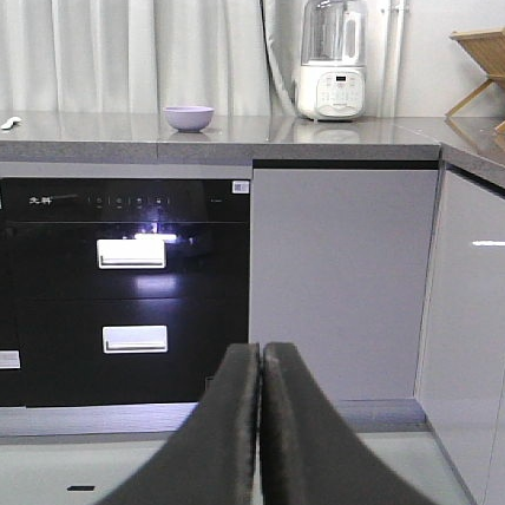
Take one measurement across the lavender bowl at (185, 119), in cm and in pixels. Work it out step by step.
Actual size ≈ 11.4 cm
Edges: (166, 119), (210, 119)
Size in the image = 210 − 166 = 44 px
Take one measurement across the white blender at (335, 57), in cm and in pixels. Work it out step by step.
Actual size ≈ 18.5 cm
Edges: (301, 57), (364, 58)
Size in the image = √((364 − 301)² + (58 − 57)²) = 63 px
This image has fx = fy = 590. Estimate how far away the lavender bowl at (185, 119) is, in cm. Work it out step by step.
Depth = focal length × actual size ÷ size in the image = 590 × 11.4 ÷ 44 = 152.9 cm
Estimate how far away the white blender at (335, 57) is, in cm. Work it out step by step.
Depth = focal length × actual size ÷ size in the image = 590 × 18.5 ÷ 63 = 173.3 cm
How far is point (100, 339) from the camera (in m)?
1.492
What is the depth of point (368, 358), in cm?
163.7
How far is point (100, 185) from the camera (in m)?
1.359
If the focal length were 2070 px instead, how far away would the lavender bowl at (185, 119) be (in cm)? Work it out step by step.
Depth = focal length × actual size ÷ size in the image = 2070 × 11.4 ÷ 44 = 536.3 cm
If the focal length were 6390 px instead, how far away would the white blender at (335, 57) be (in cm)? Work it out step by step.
Depth = focal length × actual size ÷ size in the image = 6390 × 18.5 ÷ 63 = 1876.4 cm
